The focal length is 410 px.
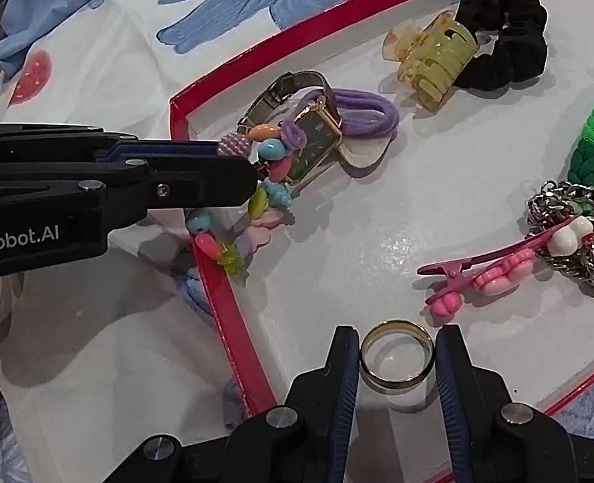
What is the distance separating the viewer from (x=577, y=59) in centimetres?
15.6

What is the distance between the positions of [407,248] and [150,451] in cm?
10.9

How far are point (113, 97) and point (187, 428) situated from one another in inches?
9.10

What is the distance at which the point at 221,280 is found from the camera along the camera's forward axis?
0.149m

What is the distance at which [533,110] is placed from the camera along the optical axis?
0.153m

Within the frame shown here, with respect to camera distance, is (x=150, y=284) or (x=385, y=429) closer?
(x=385, y=429)

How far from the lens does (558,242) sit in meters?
0.106

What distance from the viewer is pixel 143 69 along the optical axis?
0.885ft

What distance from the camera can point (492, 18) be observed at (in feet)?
0.558

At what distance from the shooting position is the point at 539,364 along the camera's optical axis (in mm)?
107

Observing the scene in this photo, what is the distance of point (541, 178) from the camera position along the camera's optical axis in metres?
0.137

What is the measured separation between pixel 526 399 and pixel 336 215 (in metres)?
0.099

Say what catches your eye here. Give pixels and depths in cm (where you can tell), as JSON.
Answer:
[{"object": "colourful beaded bracelet", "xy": [224, 252]}, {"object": "gold watch", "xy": [311, 149], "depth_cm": 16.8}, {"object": "shallow red-rimmed box", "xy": [238, 329], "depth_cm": 13.7}, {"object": "gold ring", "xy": [398, 386]}]

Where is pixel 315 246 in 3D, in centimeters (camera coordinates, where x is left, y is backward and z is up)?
(-0.7, -16.0, -0.2)

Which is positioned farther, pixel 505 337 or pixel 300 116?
pixel 300 116

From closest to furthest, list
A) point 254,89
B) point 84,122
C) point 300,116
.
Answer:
1. point 300,116
2. point 254,89
3. point 84,122

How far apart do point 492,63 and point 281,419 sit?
169mm

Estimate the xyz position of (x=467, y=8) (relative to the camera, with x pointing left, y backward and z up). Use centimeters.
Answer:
(-8.3, -17.7, 12.4)
